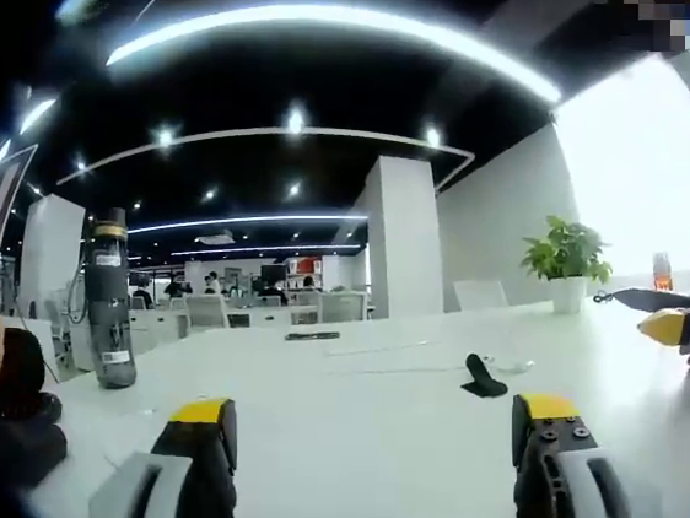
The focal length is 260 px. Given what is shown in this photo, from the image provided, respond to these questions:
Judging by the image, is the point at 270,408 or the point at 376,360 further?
the point at 376,360

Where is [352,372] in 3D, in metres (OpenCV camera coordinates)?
(0.009, 0.145, 0.306)

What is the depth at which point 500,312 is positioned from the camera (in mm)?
757

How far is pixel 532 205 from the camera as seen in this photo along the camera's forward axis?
7.086 ft

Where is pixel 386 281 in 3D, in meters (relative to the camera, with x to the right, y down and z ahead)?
(0.470, 0.259, 2.917)

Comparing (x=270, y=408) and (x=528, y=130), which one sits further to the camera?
(x=528, y=130)

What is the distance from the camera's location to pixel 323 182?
12.735ft

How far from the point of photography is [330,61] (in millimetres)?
1821

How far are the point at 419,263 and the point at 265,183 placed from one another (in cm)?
259.2

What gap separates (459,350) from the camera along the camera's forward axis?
1.175 ft

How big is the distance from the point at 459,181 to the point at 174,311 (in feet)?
12.99

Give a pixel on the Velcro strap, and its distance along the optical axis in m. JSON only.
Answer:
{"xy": [484, 378], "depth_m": 0.220}

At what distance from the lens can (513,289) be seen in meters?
2.40

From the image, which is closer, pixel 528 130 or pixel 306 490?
pixel 306 490

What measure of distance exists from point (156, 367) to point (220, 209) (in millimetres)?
4684

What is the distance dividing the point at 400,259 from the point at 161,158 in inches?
143.66

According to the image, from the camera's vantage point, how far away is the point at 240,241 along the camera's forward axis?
205.22 inches

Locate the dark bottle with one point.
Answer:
(109, 301)

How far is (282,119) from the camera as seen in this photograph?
2517 millimetres
